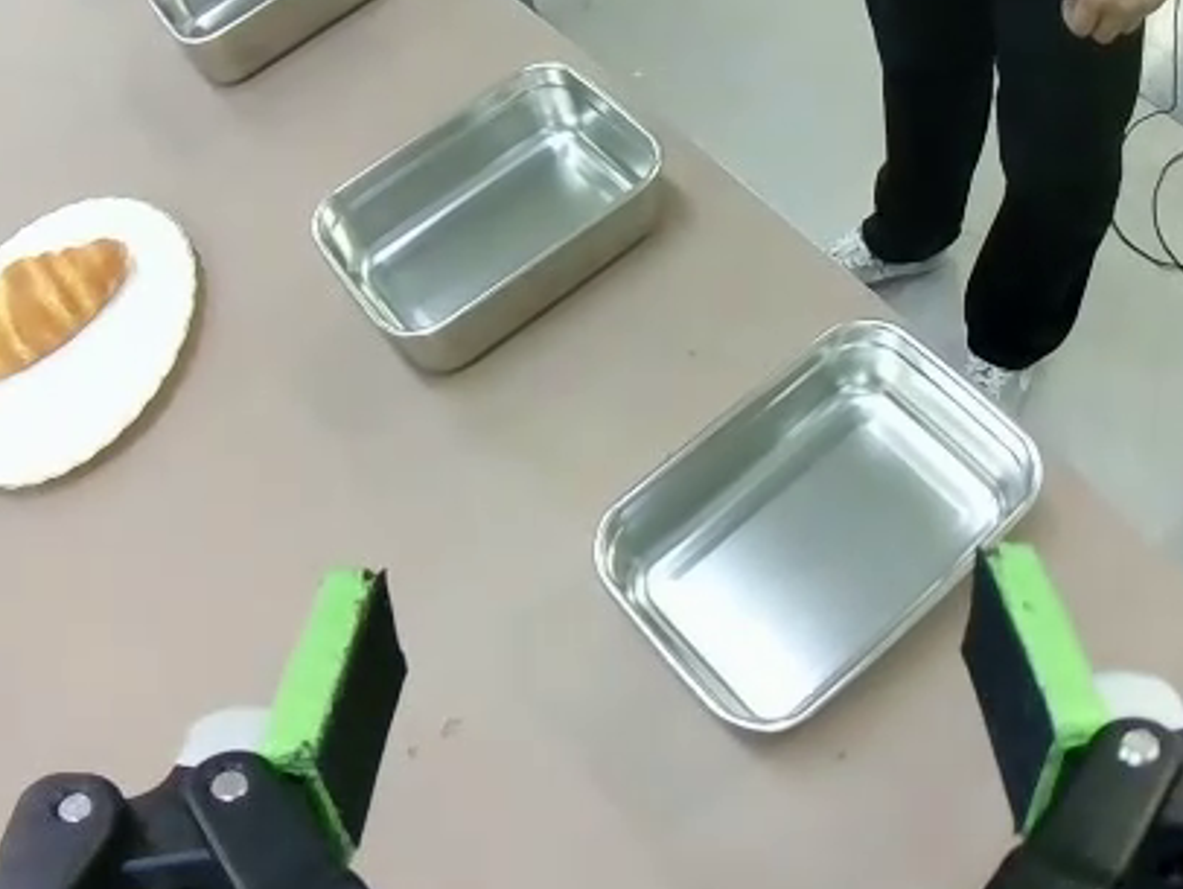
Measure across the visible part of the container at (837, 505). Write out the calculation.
True size ≈ 13.0 cm
Edge pixels: (728, 413), (910, 622)
Size in the image = √((910 − 728)² + (622 − 413)²) = 277 px
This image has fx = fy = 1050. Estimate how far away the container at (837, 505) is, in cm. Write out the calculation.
Depth = focal length × true size ÷ size in the image = 1050 × 13.0 ÷ 277 = 49.3 cm
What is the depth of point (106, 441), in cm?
56.7
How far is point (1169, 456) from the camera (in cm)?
138.1
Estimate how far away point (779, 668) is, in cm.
45.8
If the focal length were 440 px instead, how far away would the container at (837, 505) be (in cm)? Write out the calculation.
Depth = focal length × true size ÷ size in the image = 440 × 13.0 ÷ 277 = 20.6 cm
